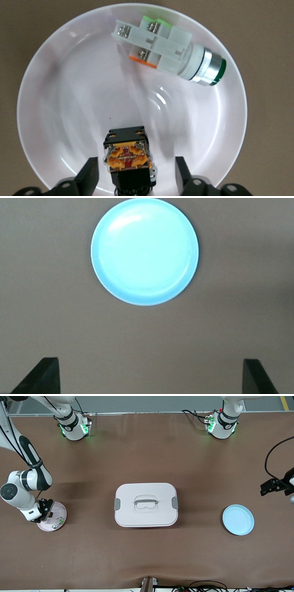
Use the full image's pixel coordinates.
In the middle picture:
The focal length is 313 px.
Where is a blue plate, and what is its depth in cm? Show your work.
Pixel: (144, 251)
Edge pixels: (91, 251), (198, 251)
Apparent size = 198 - 91 = 107 px
Actual size ≈ 18.5 cm
Distance = focal length × actual size / apparent size = 313 × 18.5 / 107 = 54.1 cm
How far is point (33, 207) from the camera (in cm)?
54.8
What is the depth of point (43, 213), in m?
0.548
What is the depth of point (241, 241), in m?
0.548
